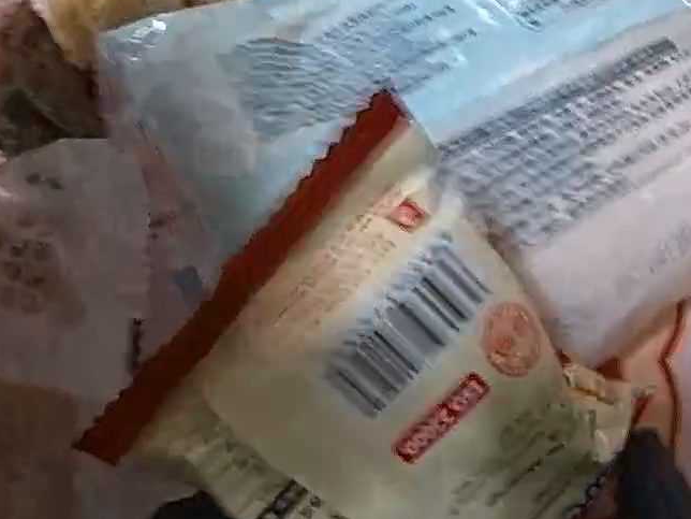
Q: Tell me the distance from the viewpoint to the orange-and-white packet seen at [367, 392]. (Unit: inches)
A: 3.5 in
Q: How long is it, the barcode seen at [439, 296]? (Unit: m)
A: 0.025 m
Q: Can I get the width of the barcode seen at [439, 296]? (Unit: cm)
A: 1.0 cm
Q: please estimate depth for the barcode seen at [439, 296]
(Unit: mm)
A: 91 mm
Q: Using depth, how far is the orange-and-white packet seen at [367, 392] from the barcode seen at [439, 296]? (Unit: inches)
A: 0.7 in
